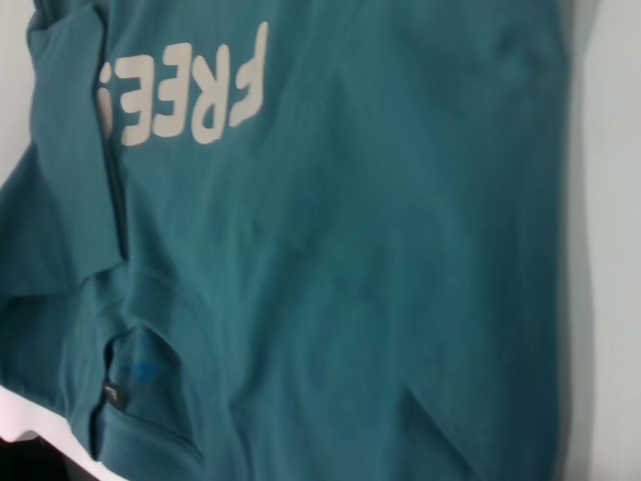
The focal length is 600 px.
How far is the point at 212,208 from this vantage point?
0.311 metres

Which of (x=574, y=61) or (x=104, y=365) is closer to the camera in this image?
(x=574, y=61)

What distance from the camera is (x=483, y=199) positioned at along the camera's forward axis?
204 millimetres

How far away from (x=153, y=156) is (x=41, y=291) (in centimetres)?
14.8

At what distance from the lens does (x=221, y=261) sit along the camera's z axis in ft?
0.988

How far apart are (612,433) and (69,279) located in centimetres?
35.1

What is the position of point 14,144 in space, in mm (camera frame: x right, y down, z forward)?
(-283, -89, 557)

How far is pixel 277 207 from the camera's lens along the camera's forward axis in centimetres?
27.0

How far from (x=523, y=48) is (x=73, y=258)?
1.076 ft

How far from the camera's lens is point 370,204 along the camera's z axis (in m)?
0.235

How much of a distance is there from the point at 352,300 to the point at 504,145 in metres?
0.083

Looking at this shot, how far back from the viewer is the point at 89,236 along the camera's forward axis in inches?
15.78

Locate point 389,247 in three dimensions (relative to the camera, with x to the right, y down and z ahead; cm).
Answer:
(2.4, 0.1, 22.9)

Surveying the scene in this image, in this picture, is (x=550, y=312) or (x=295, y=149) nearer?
(x=550, y=312)

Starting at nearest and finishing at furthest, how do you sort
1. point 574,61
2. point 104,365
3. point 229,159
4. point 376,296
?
point 574,61
point 376,296
point 229,159
point 104,365

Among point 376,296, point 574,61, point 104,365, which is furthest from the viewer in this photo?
point 104,365

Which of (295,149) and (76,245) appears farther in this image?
(76,245)

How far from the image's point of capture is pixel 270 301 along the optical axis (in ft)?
0.882

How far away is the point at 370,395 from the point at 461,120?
0.106 m

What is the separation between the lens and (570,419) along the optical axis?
198 millimetres

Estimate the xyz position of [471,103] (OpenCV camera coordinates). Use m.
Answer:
(0.050, -0.048, 0.208)

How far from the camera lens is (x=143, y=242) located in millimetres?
355
